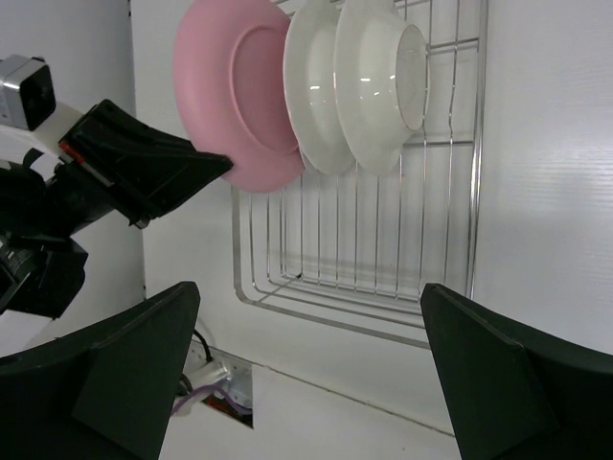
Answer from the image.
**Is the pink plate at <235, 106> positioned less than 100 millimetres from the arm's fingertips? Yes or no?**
No.

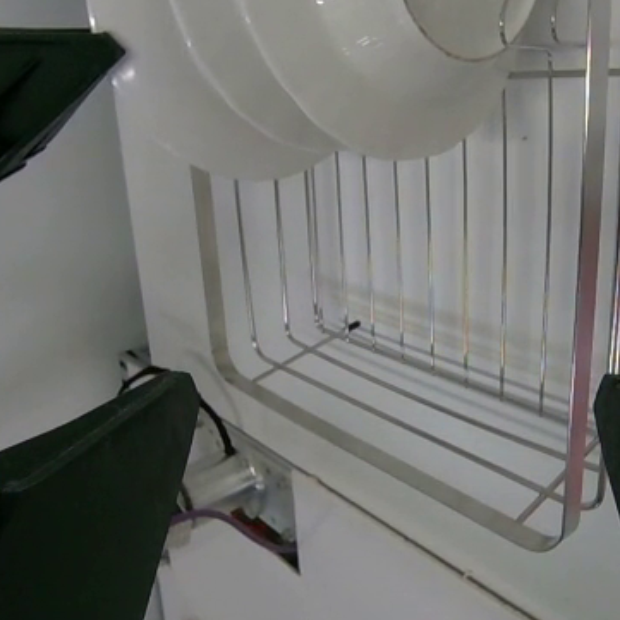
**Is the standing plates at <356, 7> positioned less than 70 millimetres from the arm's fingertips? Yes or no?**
No.

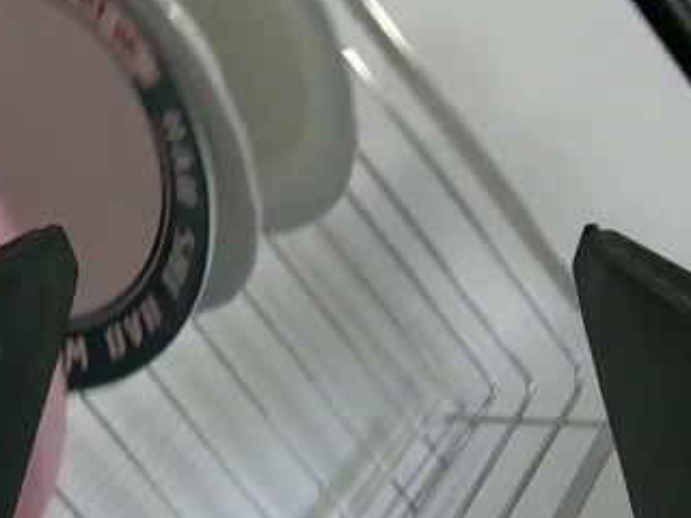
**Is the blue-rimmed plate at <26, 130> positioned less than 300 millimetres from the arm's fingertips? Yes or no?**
Yes.

